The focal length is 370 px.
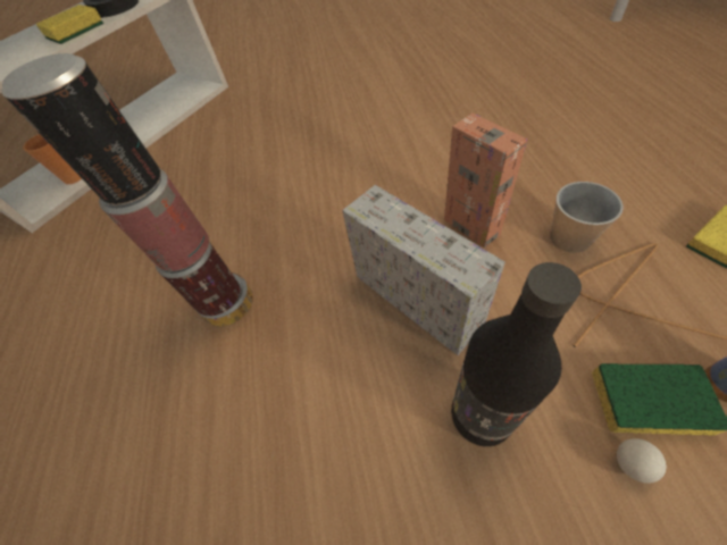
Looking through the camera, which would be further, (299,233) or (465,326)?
(299,233)

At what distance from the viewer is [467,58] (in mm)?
966

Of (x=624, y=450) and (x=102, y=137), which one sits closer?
(x=102, y=137)

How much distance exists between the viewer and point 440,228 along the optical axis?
447mm

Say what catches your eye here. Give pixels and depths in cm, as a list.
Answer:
- ball [641, 460]: 38.7 cm
- box [482, 177]: 52.1 cm
- can [206, 284]: 49.8 cm

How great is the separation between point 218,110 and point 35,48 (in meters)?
0.35

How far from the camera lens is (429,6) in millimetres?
1174

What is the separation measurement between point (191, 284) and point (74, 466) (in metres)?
0.28

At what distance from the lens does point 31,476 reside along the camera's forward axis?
48.8cm

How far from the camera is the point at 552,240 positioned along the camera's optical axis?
60.1 centimetres

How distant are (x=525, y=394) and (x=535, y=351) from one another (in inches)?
1.79

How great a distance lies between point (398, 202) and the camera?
48.0 centimetres

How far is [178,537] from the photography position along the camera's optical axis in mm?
430

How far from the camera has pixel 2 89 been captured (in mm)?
293

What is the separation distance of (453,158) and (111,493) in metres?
0.63

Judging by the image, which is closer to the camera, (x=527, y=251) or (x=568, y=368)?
(x=568, y=368)

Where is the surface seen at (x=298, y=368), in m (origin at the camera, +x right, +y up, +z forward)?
(-0.093, -0.137, 0.531)

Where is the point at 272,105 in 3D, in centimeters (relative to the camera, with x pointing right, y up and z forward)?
(-23.2, 42.5, 94.6)
